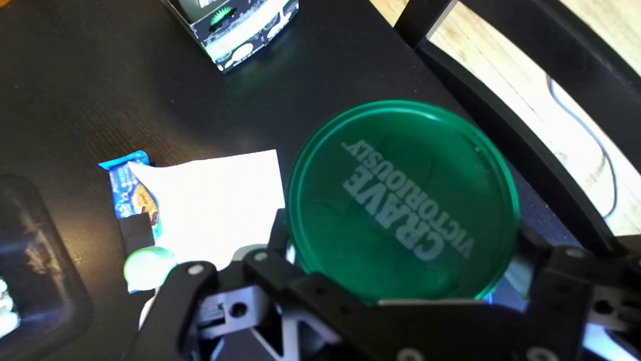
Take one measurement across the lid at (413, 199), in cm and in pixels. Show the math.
Actual span ≈ 8.7 cm
Endpoints: (288, 202), (518, 198)
Span in pixels = sqrt((518 - 288)^2 + (202 - 198)^2) = 230 px
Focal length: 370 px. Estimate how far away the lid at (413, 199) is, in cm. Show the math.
Depth = focal length * actual span / span in pixels = 370 * 8.7 / 230 = 14.0 cm
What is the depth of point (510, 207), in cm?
13.7
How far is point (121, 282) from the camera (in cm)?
38.3
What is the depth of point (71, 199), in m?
0.39
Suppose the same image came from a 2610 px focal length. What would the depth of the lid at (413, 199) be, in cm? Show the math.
Depth = focal length * actual span / span in pixels = 2610 * 8.7 / 230 = 98.7 cm
